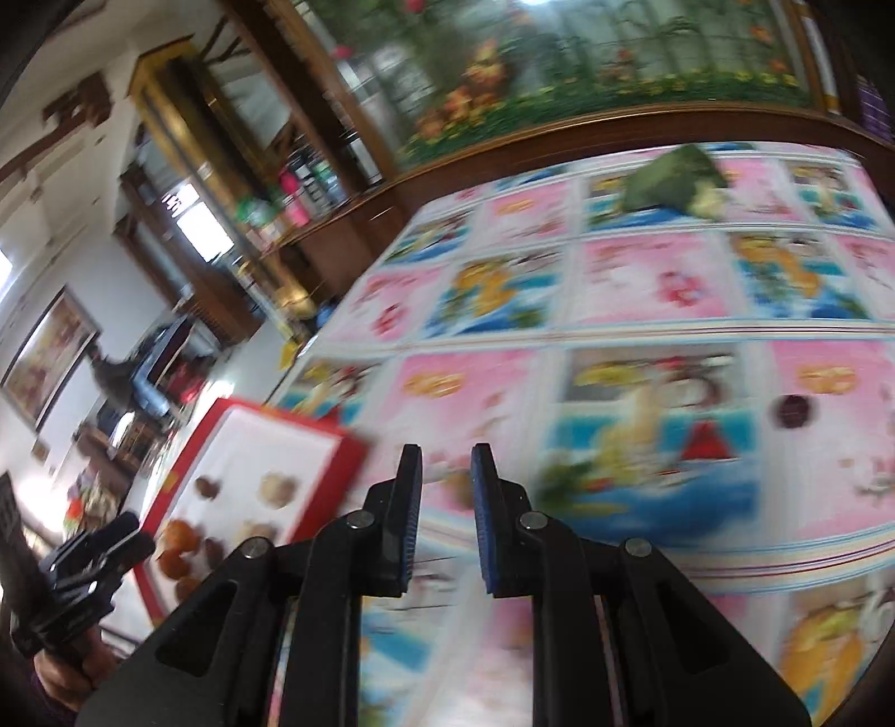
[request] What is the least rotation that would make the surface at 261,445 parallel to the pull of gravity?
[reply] approximately 87°
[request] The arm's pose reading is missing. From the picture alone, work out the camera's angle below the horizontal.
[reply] approximately 38°
